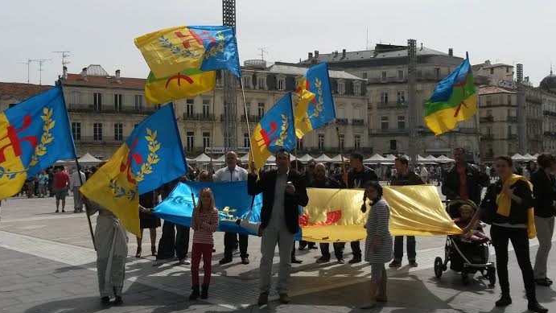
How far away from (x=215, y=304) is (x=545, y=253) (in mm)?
4657

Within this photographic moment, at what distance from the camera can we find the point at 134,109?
212 ft

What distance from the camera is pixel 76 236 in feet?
49.7

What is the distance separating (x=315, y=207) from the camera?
9834mm

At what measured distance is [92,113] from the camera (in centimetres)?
6227

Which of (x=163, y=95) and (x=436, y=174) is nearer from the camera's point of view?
(x=163, y=95)

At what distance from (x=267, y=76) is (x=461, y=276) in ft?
203

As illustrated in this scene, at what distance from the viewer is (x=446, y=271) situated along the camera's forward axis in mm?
10126

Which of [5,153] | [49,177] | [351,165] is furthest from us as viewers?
[49,177]

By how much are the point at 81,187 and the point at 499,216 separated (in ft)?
16.3

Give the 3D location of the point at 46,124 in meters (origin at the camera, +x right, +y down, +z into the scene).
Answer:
(-2.93, -0.41, 7.95)

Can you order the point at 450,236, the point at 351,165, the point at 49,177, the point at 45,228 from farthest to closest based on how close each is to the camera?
1. the point at 49,177
2. the point at 45,228
3. the point at 351,165
4. the point at 450,236

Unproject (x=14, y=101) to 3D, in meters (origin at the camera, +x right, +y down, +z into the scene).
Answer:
(-26.42, -5.48, 62.82)

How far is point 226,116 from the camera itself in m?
35.0

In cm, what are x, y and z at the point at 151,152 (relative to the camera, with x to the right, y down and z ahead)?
(-169, -5, 849)

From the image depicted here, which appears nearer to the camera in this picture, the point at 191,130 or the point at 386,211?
the point at 386,211

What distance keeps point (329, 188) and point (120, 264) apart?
3.94 meters

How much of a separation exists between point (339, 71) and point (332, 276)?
69.9 metres

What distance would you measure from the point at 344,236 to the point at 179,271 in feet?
9.40

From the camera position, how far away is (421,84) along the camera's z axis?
79227 millimetres

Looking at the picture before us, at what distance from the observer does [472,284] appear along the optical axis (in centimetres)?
907

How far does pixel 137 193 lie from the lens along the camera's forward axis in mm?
7880

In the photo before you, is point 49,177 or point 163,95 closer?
point 163,95
